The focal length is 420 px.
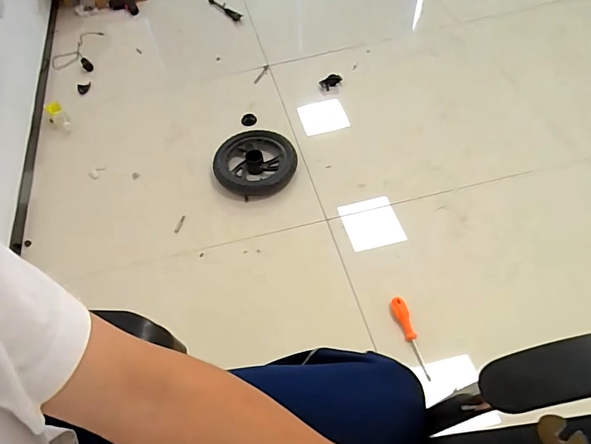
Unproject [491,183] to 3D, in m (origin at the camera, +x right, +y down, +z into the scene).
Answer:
(0.572, -0.112, 1.291)

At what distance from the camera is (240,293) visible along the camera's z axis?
111.7 cm

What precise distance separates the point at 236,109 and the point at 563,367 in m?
1.42

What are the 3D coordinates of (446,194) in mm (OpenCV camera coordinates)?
(448, -83, 1307)

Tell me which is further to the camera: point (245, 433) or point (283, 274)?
point (283, 274)

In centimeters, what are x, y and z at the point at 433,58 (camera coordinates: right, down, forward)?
(54.3, -64.7, 173.0)

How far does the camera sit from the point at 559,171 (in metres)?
1.26

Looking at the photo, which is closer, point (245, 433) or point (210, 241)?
point (245, 433)

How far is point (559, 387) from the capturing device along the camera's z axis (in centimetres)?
35.1

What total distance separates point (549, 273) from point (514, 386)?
2.756 feet

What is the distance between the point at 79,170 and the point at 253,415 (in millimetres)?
1349

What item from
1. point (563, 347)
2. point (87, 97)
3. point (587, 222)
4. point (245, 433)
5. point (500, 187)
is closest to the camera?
point (245, 433)

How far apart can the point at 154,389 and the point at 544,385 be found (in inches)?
12.15

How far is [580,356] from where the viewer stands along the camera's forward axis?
35.0 cm

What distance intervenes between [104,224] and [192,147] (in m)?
0.41

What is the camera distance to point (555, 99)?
1.50 m

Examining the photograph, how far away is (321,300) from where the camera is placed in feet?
3.51

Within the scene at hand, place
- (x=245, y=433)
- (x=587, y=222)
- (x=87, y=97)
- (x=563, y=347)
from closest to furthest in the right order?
(x=245, y=433)
(x=563, y=347)
(x=587, y=222)
(x=87, y=97)

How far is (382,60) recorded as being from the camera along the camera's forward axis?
5.769 ft

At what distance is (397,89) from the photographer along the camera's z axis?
173.3 cm

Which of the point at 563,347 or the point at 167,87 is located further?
the point at 167,87

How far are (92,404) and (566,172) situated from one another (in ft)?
4.45

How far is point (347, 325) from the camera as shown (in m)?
1.03
